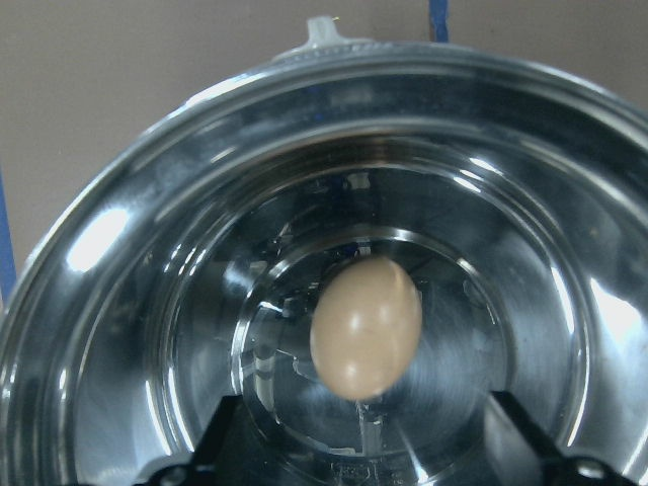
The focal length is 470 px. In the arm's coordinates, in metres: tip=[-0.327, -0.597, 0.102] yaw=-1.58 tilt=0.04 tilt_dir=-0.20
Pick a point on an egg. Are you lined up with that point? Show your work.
Egg: pixel (368, 316)
Where the gripper would land: (357, 377)
Gap right in the image ≈ 0.005 m
Gap up in the image ≈ 0.024 m
Image right, in the arm's axes = (cos(yaw), sin(yaw)) = (cos(-1.58), sin(-1.58)) = (-0.009, -1.000)
Image up, in the arm's axes = (-sin(yaw), cos(yaw)) = (1.000, -0.009)
Move = gap right × image right + gap up × image up = 0.005 × (-0.009, -1.000) + 0.024 × (1.000, -0.009) = (0.024, -0.005) m
New position = tip + move = (-0.327, -0.597) + (0.024, -0.005) = (-0.303, -0.602) m
Distance to move = √(0.024² + (-0.005)²) = 0.025 m
Lined up (within 0.02 m)? 0.025 ≥ 0.02, so no
